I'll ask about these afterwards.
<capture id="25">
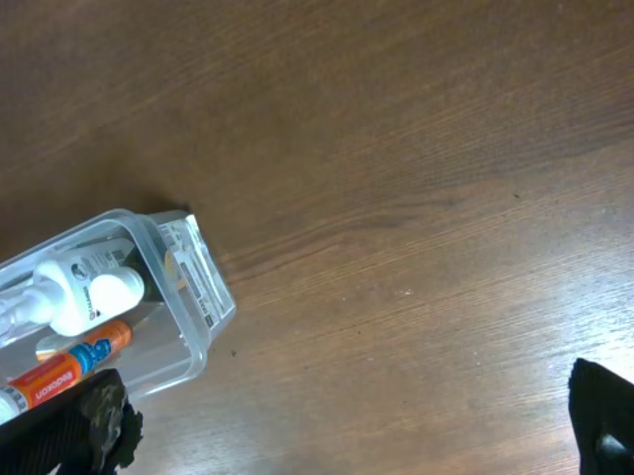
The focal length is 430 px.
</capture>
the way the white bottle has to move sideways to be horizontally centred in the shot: right.
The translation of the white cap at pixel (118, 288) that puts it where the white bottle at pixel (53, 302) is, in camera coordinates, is 5.3 centimeters left, 1.2 centimeters down and 1.4 centimeters forward.
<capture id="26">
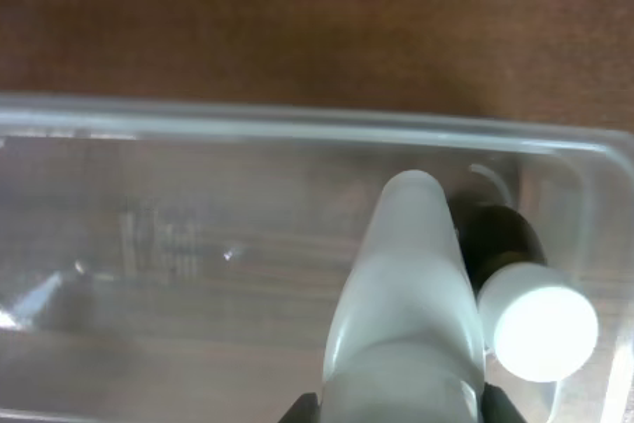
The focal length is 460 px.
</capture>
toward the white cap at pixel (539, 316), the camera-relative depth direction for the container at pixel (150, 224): closer
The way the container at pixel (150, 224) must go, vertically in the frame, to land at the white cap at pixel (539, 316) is down.
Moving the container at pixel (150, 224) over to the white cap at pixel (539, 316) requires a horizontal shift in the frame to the right.
